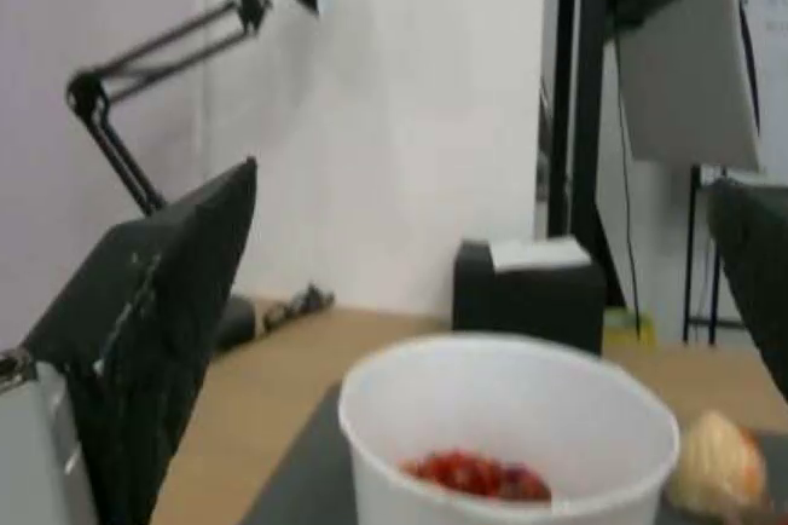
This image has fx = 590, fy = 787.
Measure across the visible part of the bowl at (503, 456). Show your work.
True size ≈ 19.8 cm
Edges: (352, 456), (677, 456)
Size in the image = 677 - 352 = 325 px
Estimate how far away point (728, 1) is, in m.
1.643
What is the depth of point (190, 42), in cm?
92.7
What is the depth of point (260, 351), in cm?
74.6
